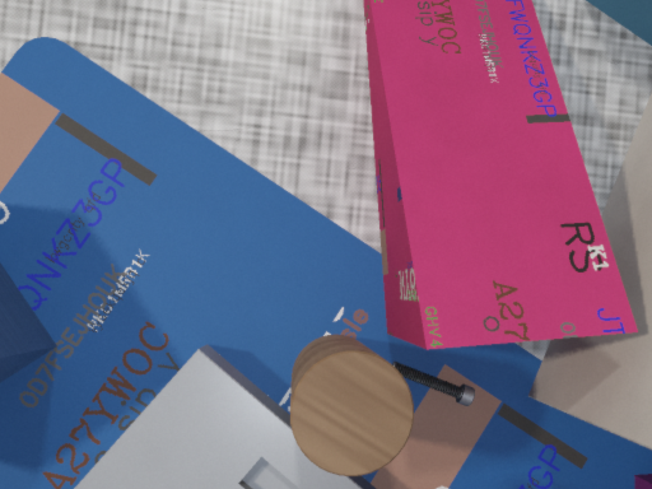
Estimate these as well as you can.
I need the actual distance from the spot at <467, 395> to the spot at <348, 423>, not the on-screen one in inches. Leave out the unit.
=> 3.8
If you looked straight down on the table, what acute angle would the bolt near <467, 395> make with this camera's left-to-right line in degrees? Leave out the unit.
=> 22
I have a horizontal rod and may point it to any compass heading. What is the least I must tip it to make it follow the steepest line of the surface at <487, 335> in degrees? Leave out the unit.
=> 22
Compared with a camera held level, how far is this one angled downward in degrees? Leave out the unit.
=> 84
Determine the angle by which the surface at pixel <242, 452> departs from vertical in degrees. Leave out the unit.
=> 90
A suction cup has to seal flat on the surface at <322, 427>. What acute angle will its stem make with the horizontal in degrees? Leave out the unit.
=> 90
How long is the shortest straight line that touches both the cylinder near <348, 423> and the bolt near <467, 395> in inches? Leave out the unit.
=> 0.2
